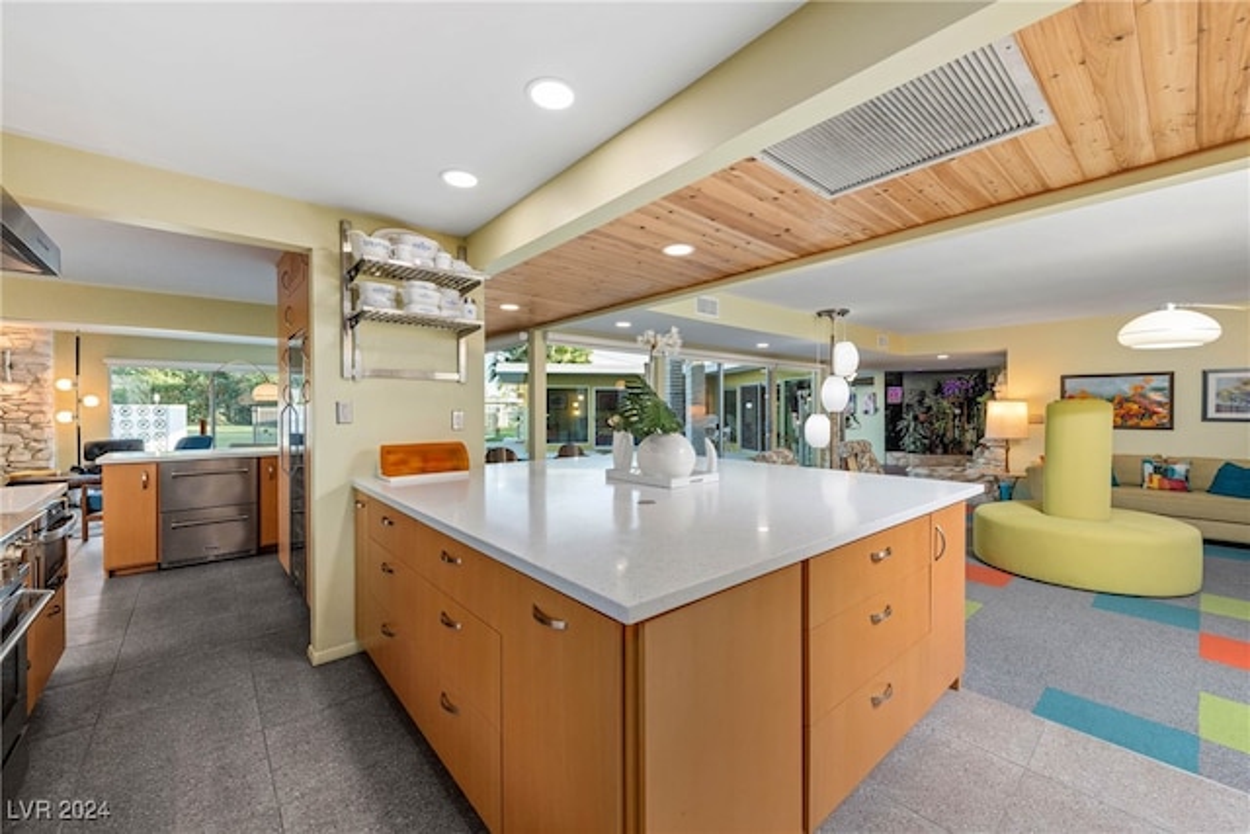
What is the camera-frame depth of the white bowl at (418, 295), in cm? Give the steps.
Opposite edges: (400, 296), (440, 293)
Real size across the view ≈ 20.2 cm
Apparent size = √((440 - 400)² + (296 - 293)²) = 40 px
Focal length ≈ 500 px
Distance = focal length × real size / apparent size = 500 × 20.2 / 40 = 252.5 cm
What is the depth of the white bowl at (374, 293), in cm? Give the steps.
Opposite edges: (357, 293), (397, 296)
Real size across the view ≈ 19.6 cm
Apparent size = √((397 - 357)² + (296 - 293)²) = 40 px
Distance = focal length × real size / apparent size = 500 × 19.6 / 40 = 245.0 cm
